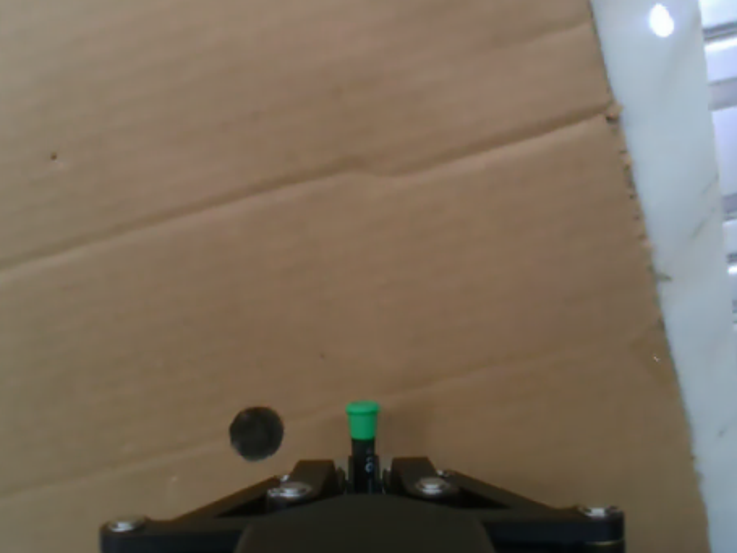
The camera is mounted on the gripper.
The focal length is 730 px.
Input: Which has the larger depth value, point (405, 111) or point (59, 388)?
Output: Point (59, 388) is further away.
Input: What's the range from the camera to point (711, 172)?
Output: The camera is 252 millimeters from point (711, 172).
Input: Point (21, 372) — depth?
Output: Depth: 280 millimeters.
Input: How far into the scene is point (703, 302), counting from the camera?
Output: 266 millimeters from the camera.
